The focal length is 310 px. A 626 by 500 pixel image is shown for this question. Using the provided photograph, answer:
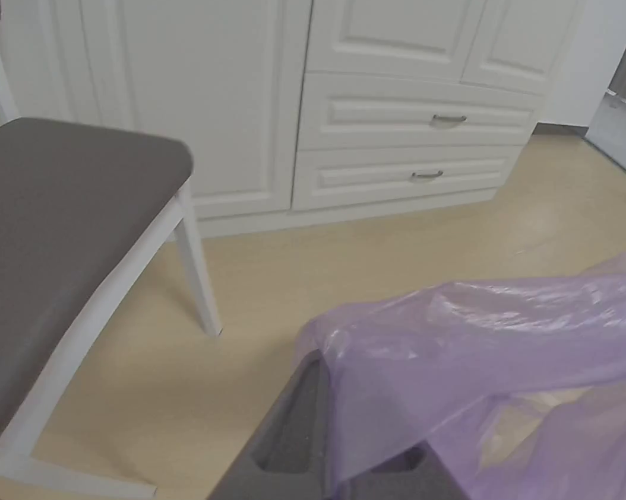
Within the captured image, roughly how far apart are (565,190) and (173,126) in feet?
5.42

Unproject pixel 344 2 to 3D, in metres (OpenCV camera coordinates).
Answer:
(0.050, -0.442, 0.441)

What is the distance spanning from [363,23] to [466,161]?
1.812 ft

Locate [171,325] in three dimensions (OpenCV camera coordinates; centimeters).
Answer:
(-30.7, 17.1, 64.8)

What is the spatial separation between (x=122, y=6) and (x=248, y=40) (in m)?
0.23

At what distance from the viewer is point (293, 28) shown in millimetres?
461

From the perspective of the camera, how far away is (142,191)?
0.903 feet

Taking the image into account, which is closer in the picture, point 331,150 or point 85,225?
point 85,225

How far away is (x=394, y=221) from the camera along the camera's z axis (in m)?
0.94

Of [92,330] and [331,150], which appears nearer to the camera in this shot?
[92,330]

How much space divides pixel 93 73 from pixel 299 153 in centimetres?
45.2

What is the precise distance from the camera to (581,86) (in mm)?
1411

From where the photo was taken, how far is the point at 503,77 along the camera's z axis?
0.64 metres

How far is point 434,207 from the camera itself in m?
0.99

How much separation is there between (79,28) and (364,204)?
31.05 inches

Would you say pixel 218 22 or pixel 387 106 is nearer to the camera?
pixel 218 22

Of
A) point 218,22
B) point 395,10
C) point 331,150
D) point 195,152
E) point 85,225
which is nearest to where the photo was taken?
point 85,225

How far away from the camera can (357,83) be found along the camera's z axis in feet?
1.89

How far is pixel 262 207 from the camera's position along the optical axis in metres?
0.78

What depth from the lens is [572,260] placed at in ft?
2.91

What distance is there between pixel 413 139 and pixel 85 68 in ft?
2.43

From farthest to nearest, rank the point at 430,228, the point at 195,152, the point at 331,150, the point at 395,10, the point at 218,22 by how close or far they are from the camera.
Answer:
the point at 430,228 > the point at 331,150 > the point at 195,152 > the point at 395,10 > the point at 218,22

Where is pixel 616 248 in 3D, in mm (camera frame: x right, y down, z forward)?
(1273, 50, 951)
